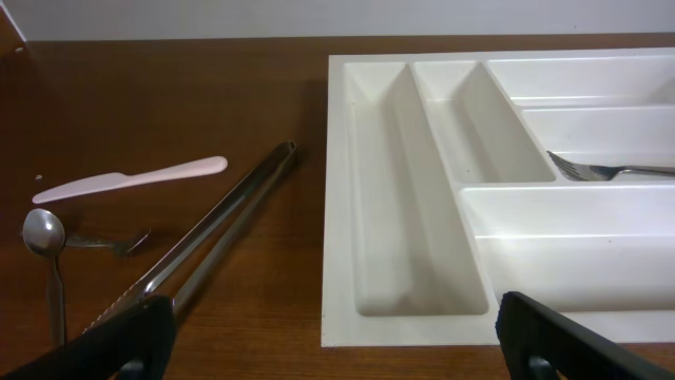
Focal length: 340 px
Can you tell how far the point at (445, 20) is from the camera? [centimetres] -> 54
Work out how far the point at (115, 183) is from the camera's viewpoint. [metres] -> 0.33
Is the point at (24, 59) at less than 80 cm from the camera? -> yes
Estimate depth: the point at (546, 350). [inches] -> 3
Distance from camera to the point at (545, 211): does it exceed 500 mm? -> no
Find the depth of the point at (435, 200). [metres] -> 0.27
